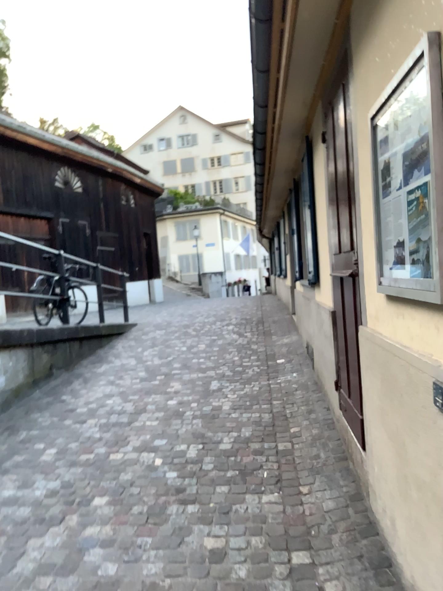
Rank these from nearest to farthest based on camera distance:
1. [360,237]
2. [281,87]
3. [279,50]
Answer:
[360,237] → [279,50] → [281,87]

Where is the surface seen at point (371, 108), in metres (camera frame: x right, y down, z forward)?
(0.60, -0.72, 1.98)

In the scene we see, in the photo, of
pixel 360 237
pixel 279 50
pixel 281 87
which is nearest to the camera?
pixel 360 237

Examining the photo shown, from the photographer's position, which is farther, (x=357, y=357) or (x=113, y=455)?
(x=113, y=455)

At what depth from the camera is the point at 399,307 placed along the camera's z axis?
186cm

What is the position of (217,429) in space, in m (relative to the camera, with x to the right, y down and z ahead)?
(-0.03, 1.08, 3.83)

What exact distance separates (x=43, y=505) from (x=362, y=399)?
1901 millimetres

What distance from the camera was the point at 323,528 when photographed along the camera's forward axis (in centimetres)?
244

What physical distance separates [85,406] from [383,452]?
3130mm

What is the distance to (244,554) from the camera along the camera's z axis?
2.31 m

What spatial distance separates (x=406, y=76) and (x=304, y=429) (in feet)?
9.03

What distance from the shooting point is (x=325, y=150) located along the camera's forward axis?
127 inches

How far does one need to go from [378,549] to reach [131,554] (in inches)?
44.9

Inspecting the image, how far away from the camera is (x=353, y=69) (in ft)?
7.79

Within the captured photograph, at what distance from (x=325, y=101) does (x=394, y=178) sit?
160cm

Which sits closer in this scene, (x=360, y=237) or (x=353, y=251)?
(x=360, y=237)

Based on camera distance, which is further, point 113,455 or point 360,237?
point 113,455

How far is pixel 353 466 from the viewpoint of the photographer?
2.96 metres

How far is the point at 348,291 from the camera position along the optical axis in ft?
10.7

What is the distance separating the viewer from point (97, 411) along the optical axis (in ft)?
14.5

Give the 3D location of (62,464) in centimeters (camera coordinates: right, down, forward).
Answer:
(-108, 120, 340)

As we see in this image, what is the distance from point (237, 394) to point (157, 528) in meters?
2.21

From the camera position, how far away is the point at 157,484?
9.90 feet
